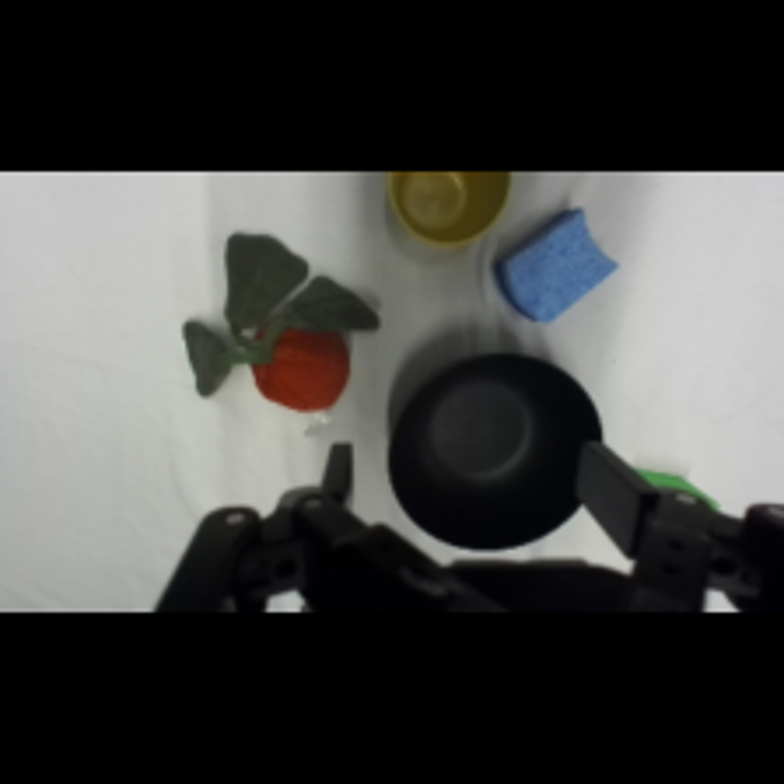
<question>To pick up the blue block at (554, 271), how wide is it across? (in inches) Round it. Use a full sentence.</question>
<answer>Side to side, the width of the blue block at (554, 271) is about 3 inches.</answer>
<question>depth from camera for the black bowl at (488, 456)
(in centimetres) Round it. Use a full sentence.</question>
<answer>The camera sees the black bowl at (488, 456) at a depth of 41 centimetres.</answer>
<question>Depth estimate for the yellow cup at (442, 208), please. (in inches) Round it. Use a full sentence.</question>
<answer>The estimated depth of the yellow cup at (442, 208) from the camera is 14 inches.</answer>
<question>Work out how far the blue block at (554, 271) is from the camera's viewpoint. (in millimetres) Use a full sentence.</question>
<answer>In this image, the depth of the blue block at (554, 271) is roughly 327 millimetres.</answer>
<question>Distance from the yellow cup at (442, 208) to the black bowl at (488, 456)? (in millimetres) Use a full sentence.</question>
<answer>The distance separating the black bowl at (488, 456) and the yellow cup at (442, 208) is roughly 228 millimetres.</answer>
